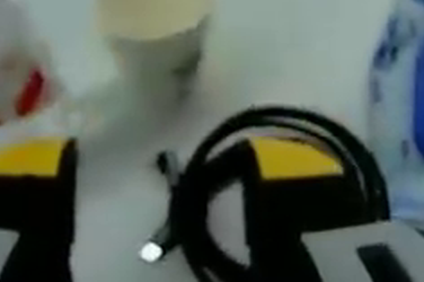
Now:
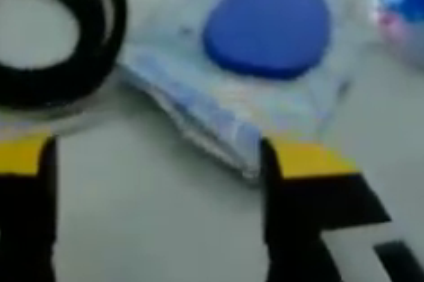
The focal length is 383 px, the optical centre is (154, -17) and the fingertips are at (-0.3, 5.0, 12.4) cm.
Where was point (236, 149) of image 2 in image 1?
out of view
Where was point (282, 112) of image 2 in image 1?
out of view
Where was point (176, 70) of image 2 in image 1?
[420, 192]
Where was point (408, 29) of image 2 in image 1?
out of view
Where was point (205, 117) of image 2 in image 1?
out of view
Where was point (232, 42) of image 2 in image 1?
out of view
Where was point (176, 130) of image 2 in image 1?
out of view
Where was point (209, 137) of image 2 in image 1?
out of view
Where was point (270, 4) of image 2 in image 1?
out of view
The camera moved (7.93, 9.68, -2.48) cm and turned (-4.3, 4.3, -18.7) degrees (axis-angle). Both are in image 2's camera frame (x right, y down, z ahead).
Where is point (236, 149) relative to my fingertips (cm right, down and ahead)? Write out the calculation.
In image 1: out of view, so can't triangulate
Depth by eye ≈ 15.7 cm
Right of the camera ≈ 3.7 cm
Down from the camera ≈ 7.5 cm
Offset = (right, down, depth) - fingertips = (3.7, 7.5, 15.7) - (-0.3, 5.0, 12.4) = (4.0, 2.5, 3.3) cm
If I closed now, would that point be between the fingertips? no
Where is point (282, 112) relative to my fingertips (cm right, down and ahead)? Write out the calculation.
In image 1: out of view, so can't triangulate
Depth by eye ≈ 18.4 cm
Right of the camera ≈ 6.7 cm
Down from the camera ≈ 6.7 cm
Offset = (right, down, depth) - fingertips = (6.7, 6.7, 18.4) - (-0.3, 5.0, 12.4) = (7.0, 1.7, 6.0) cm
If I closed now, would that point be between the fingertips? no
